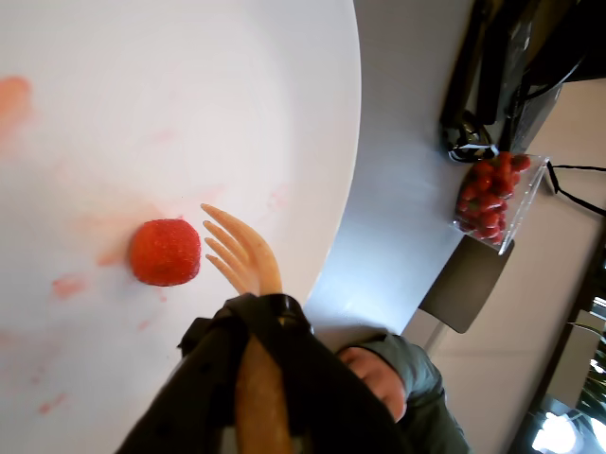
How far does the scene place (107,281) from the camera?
17.3cm

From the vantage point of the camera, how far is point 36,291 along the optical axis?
15.2cm

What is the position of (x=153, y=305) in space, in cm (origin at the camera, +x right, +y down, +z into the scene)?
(-7.3, 3.4, 19.5)

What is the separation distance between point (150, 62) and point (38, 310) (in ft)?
0.416

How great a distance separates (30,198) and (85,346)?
0.082 metres

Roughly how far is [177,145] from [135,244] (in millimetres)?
57

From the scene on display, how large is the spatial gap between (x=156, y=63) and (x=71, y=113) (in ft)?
0.147

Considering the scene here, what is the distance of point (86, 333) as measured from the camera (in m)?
0.174

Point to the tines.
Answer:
[237,250]

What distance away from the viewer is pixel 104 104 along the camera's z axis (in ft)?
0.478

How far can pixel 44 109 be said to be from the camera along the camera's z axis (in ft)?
0.431

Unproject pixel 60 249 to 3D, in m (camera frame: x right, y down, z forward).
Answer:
(-0.100, 0.000, 0.153)

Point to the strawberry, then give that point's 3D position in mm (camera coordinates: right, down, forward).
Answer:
(165, 252), at (-57, 2, 167)

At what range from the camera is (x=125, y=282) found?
180 millimetres

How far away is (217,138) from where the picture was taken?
0.616 feet

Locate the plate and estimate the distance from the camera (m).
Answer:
(190, 85), 0.168 m

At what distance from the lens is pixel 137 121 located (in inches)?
6.19
